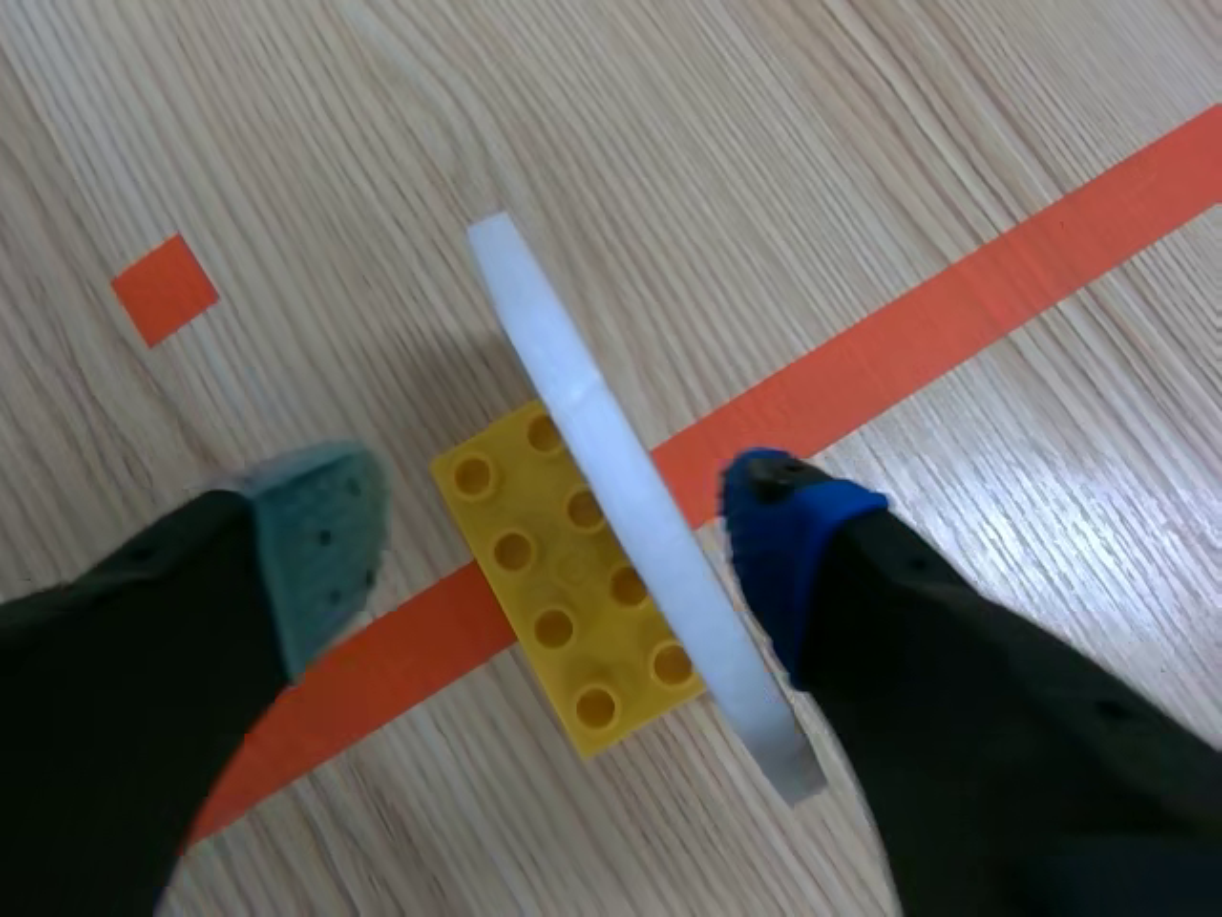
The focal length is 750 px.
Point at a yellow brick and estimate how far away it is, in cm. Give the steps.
Location: (604, 654)
Endpoints: (478, 436), (643, 723)
Span in the image = √((643 - 478)² + (723 - 436)²) = 331 px
True span ≈ 6.3 cm
Depth = focal length × true span / span in the image = 750 × 6.3 / 331 = 14.3 cm
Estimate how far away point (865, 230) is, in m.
0.181
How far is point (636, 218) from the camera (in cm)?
18.2
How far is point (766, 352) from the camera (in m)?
0.176
